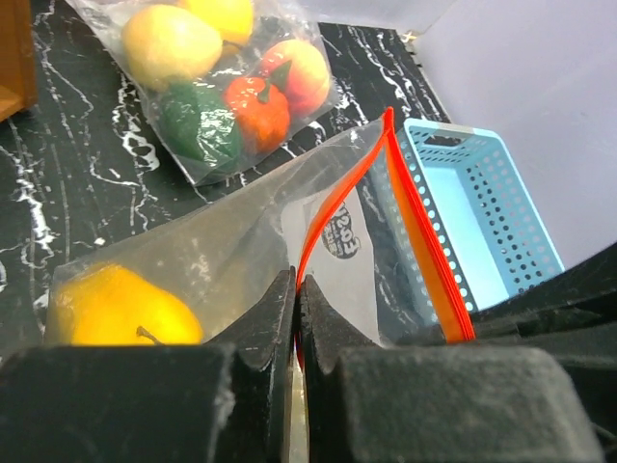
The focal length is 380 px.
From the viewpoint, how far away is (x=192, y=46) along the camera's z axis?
34.0cm

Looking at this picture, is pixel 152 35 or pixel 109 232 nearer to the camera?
pixel 109 232

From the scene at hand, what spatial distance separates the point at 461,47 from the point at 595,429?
2.380 ft

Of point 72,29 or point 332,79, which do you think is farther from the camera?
point 332,79

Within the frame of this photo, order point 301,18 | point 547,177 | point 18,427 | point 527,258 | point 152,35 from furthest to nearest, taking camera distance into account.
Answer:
point 547,177 > point 527,258 > point 301,18 > point 152,35 > point 18,427

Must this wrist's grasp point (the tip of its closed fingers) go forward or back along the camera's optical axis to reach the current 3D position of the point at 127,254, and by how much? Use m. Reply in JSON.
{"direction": "forward", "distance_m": 0.154}

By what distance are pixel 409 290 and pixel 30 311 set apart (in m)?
0.37

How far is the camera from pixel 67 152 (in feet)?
1.02

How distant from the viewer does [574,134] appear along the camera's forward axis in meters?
0.59

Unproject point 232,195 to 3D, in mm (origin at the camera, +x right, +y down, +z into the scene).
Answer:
(-68, -38, 375)

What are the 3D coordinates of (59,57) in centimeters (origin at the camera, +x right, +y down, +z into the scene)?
(-22.1, -16.1, 34.0)

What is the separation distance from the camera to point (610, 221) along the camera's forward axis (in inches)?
22.64

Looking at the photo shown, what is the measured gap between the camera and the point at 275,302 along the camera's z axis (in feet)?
0.36

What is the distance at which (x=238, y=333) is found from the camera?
8.6 centimetres

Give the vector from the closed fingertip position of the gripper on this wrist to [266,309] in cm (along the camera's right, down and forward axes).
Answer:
(-0.8, 0.1, -4.7)

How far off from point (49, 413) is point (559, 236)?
75.6 centimetres

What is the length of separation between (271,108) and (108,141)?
154 mm

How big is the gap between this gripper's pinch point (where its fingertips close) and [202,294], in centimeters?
20.6

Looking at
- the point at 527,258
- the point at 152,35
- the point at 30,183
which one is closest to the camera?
the point at 30,183

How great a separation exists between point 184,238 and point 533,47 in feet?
2.08

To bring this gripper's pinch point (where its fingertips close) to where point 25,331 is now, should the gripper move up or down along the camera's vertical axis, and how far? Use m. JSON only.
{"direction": "down", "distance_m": 0.046}

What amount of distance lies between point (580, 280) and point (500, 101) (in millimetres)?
628

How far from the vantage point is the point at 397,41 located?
0.68 m

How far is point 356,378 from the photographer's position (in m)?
0.03

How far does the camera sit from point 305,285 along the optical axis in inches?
4.93

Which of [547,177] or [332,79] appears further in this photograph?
[547,177]

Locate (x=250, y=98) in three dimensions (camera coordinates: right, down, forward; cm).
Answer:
(-5.0, -13.1, 36.5)
